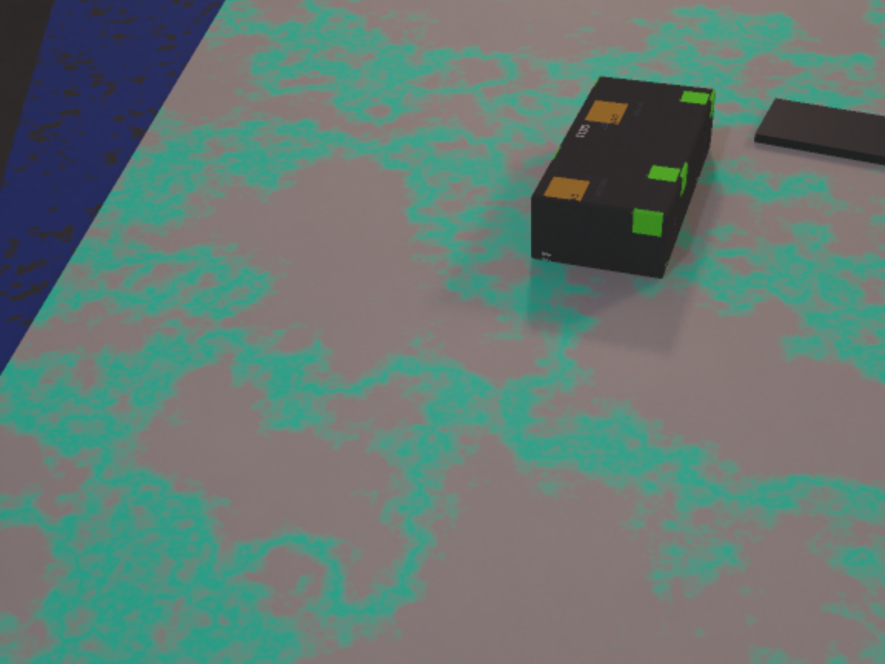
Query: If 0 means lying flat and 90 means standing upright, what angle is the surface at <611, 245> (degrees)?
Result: 90
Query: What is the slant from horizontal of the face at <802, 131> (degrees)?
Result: 0
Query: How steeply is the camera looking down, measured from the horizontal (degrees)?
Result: 37
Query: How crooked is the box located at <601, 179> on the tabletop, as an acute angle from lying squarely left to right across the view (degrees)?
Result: 70
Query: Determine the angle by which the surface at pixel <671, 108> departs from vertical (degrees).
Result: 90
